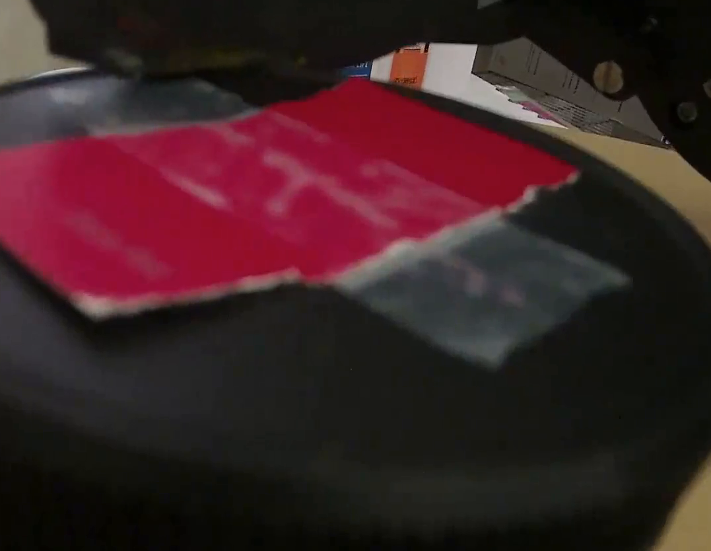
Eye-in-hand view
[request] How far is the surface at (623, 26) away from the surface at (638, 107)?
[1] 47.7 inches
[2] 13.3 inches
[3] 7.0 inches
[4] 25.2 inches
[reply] 1
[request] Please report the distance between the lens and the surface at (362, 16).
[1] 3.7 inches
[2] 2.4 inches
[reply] 1
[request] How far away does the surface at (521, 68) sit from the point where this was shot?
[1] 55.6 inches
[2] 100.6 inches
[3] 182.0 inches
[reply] 1
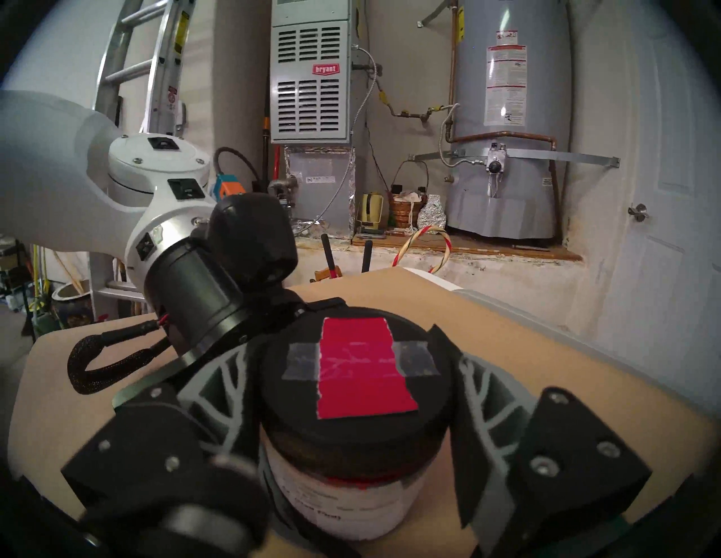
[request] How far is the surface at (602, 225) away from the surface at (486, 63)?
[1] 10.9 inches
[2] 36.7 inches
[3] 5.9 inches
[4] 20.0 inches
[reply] 2
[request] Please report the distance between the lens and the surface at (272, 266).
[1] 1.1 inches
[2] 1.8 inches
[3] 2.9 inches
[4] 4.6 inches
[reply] 4
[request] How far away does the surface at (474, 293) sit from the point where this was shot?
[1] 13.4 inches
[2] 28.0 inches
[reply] 1
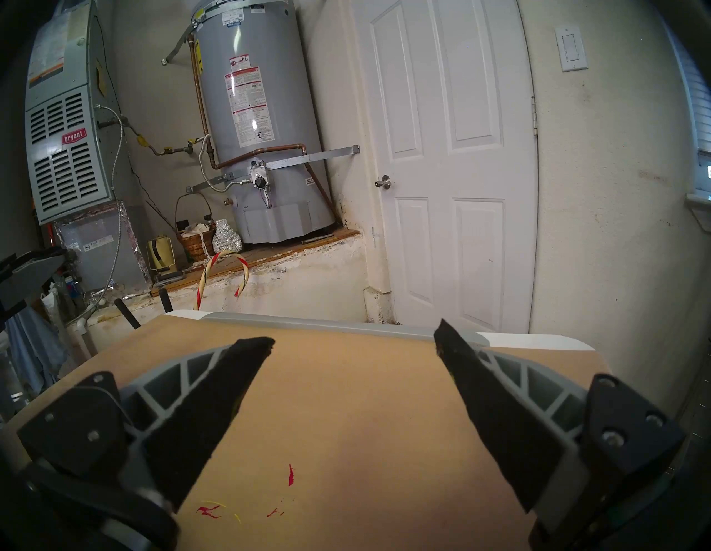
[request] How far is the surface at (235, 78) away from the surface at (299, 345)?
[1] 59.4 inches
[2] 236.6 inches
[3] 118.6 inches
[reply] 1
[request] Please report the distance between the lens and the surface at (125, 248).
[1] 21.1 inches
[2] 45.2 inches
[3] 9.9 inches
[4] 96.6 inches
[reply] 2
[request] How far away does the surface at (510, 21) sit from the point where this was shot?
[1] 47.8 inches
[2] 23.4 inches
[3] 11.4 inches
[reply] 2
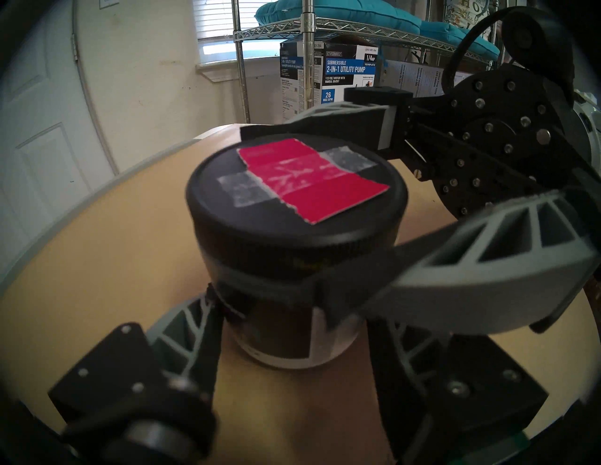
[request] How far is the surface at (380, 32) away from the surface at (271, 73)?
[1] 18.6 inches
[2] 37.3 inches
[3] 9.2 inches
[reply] 1
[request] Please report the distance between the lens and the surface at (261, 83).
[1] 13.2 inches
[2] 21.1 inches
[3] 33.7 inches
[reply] 3
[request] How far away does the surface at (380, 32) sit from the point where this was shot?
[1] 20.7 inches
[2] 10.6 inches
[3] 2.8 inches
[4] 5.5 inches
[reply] 1
